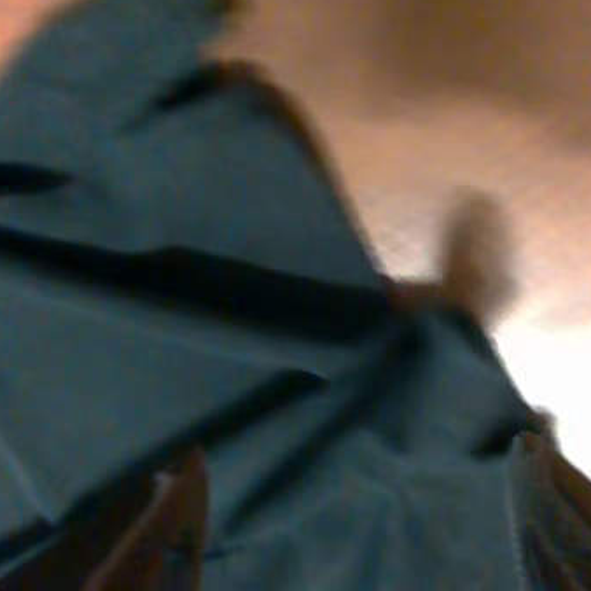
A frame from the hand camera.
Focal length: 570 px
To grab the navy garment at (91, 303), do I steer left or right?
left
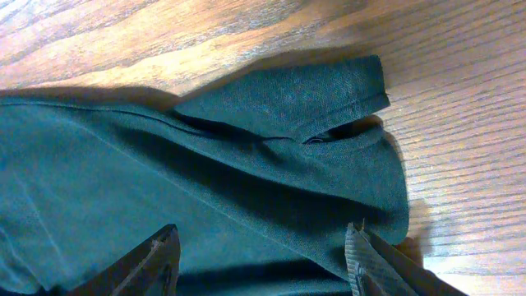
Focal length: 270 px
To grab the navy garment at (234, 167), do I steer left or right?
left
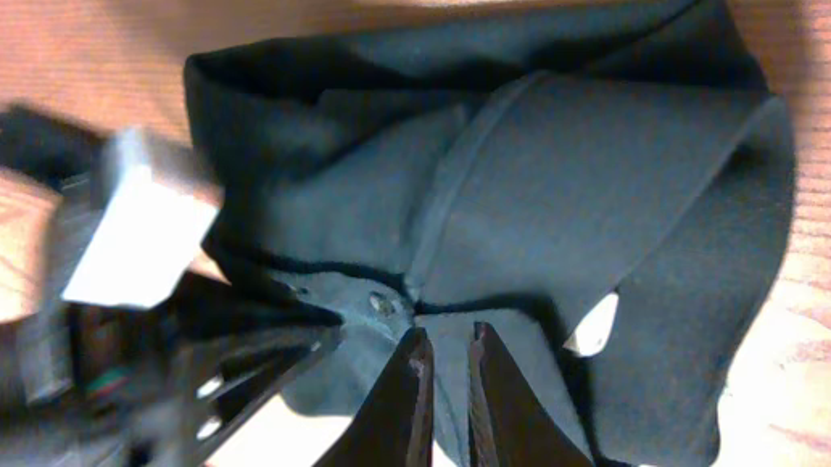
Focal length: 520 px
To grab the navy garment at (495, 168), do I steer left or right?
right
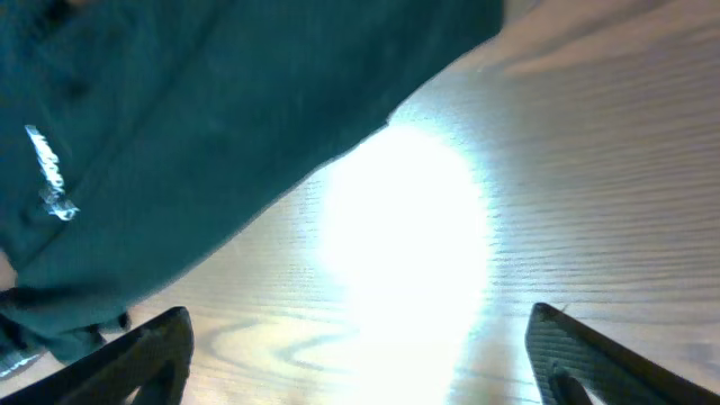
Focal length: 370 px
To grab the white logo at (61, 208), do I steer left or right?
left
